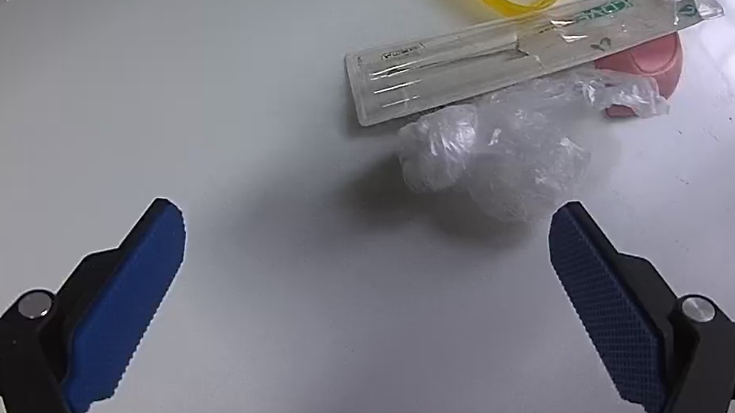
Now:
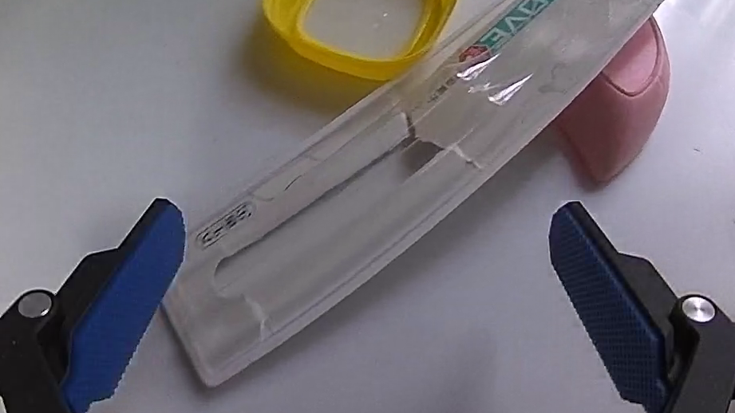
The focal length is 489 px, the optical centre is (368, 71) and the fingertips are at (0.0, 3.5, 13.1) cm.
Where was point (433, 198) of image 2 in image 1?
[517, 71]
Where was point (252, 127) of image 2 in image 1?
[431, 15]
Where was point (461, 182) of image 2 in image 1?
[533, 70]
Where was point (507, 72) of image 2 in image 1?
[577, 32]
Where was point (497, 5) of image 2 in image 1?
[588, 0]
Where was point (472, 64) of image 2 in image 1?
[561, 23]
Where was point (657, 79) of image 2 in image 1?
[664, 71]
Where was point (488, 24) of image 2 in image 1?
[579, 8]
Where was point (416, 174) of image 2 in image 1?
[512, 60]
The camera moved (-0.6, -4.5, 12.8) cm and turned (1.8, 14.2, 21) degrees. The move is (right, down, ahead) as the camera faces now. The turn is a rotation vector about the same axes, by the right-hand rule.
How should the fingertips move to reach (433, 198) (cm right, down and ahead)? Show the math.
Match in image 1: (517, 71)
Lens distortion: small
With the camera's turn undone = (517, 71) rotated by (-1.8, -14.2, -21) degrees = (387, 56)
Shift in y = 56 - 198 = -142 px
Pixels from centre = 56 - 71 = -15 px
Depth = (focal length * move down - pixels from centre * move ahead) / shift = (489 * (-4.5) - (-15) * 12.8) / (-142) = (-2200.5 - (-192)) / (-142) = -2008.5 / (-142) = 14.1 cm
Right of the camera: about 2.0 cm
Down from the camera: about 3.8 cm
From the fingertips = (right, down, depth) - fingertips = (2.0, 3.8, 14.1) - (0.0, 3.5, 13.1) = (2.0, 0.3, 1.0) cm
If I closed now, would that point be between the fingertips? maybe
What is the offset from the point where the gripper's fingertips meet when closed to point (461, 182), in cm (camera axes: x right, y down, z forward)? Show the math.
Match in image 1: (533, 70)
Lens distortion: small
With the camera's turn undone = (533, 70) rotated by (-1.8, -14.2, -21) degrees = (401, 50)
Shift in y = 50 - 182 = -132 px
Pixels from centre = 50 - 71 = -21 px
Depth = (focal length * move down - pixels from centre * move ahead) / shift = (489 * (-4.5) - (-21) * 12.8) / (-132) = (-2200.5 - (-268.8)) / (-132) = -1931.7 / (-132) = 14.6 cm
Right of the camera: about 2.9 cm
Down from the camera: about 3.4 cm
From the fingertips = (right, down, depth) - fingertips = (2.9, 3.4, 14.6) - (0.0, 3.5, 13.1) = (2.9, -0.1, 1.5) cm
If I closed now, would that point be between the fingertips? maybe
